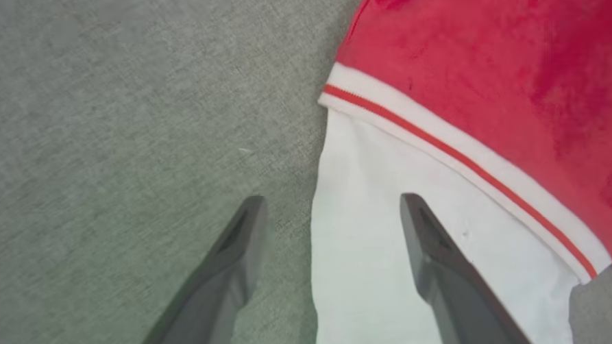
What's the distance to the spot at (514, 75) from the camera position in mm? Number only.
155
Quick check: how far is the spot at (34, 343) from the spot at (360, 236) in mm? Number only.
134
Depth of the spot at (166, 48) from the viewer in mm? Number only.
146
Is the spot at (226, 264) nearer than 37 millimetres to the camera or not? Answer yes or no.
No.
